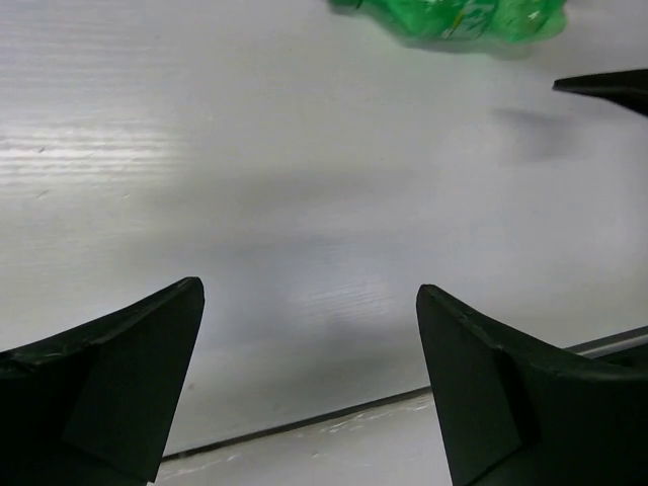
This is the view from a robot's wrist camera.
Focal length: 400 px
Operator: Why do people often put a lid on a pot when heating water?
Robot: A lid keeps the heat in, so the water boils sooner.
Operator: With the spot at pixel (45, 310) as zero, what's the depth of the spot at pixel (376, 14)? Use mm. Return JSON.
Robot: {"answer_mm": 40}
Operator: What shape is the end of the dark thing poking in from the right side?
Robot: It narrows to a slim, tapered tip.
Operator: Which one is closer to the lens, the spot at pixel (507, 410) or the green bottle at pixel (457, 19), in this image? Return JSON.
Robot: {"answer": "spot at pixel (507, 410)"}
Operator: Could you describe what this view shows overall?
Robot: The camera looks down at a pale, slightly shiny surface, with two dark gripper fingers reaching in from the bottom corners. A shiny green plastic item is partly visible at the top, and a dark pointed object pokes in from the right. A dark line runs at a slant across the lower part of the surface.
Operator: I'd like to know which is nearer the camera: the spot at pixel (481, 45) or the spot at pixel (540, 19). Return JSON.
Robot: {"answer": "spot at pixel (540, 19)"}
